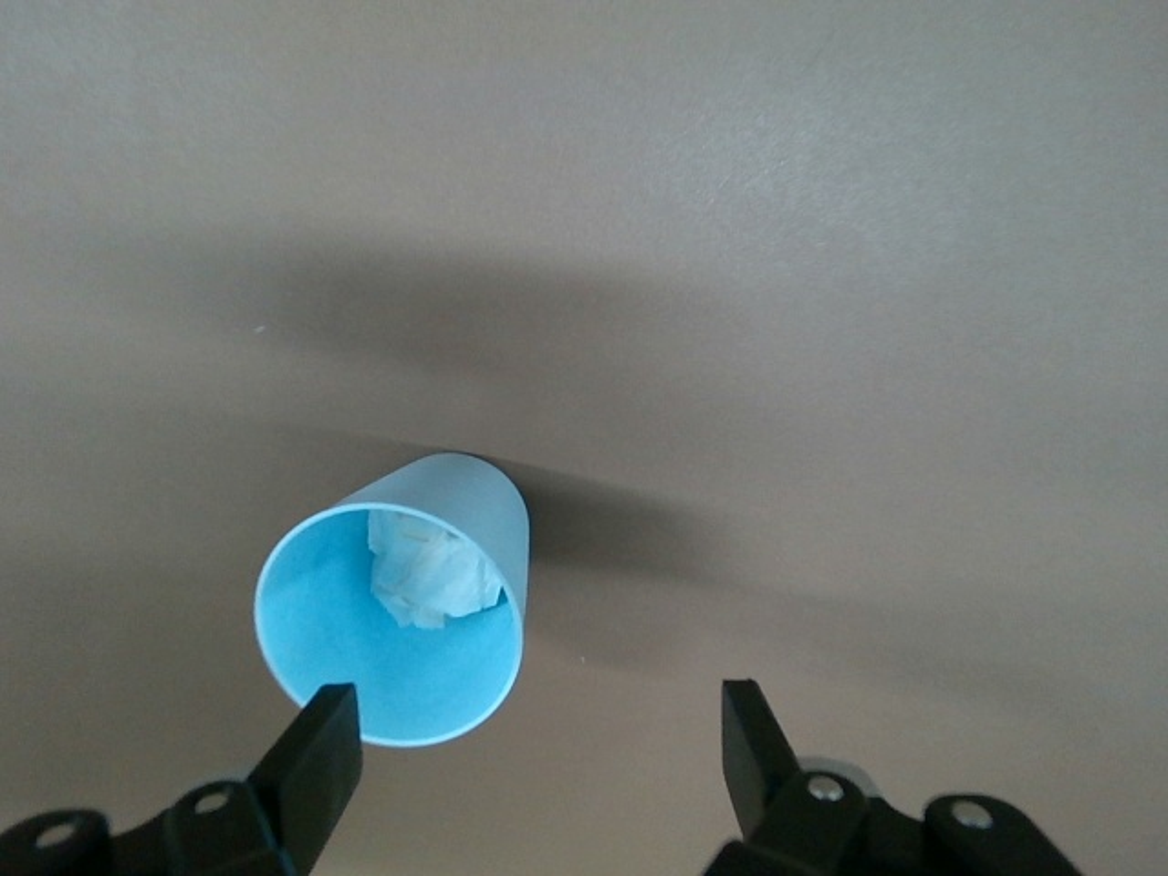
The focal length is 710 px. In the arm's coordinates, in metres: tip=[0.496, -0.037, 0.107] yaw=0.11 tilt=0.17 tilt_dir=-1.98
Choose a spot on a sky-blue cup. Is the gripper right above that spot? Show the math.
Sky-blue cup: at (431, 685)
Spot straight below the gripper: (582, 519)
Offset right in the image ≈ -0.044 m
Offset up in the image ≈ -0.035 m
Image right, in the arm's axes = (cos(yaw), sin(yaw)) = (cos(0.11), sin(0.11)) = (0.994, 0.110)
Image up, in the arm's axes = (-sin(yaw), cos(yaw)) = (-0.110, 0.994)
Move = offset right × image right + offset up × image up = -0.044 × (0.994, 0.110) + (-0.035) × (-0.110, 0.994) = (-0.040, -0.040) m
Target = tip + move = (0.496, -0.037) + (-0.040, -0.040) = (0.456, -0.077) m
Length of the move = √((-0.040)² + (-0.040)²) = 0.057 m
Lined up (within 0.02 m)? 0.057 ≥ 0.02, so no
